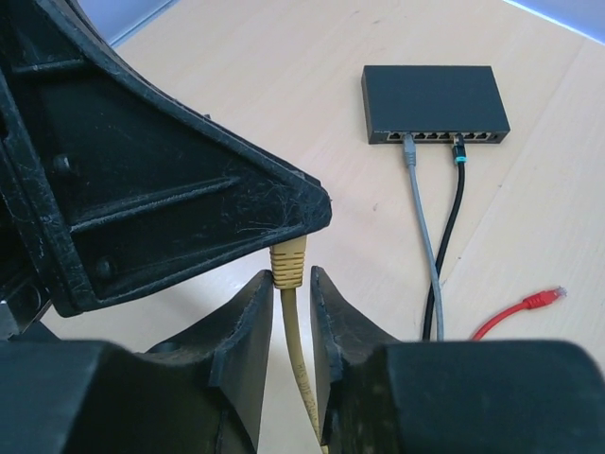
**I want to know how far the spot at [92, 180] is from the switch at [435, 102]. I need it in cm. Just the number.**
40.9

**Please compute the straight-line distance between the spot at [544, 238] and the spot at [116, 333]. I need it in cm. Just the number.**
43.6

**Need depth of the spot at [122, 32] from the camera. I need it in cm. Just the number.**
53.4

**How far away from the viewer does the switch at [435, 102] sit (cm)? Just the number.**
42.8

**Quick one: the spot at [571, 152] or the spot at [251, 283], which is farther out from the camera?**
spot at [571, 152]

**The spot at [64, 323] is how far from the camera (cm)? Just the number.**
34.5

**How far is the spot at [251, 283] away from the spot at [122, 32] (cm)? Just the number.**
56.4

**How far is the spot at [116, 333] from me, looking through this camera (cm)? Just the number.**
34.3

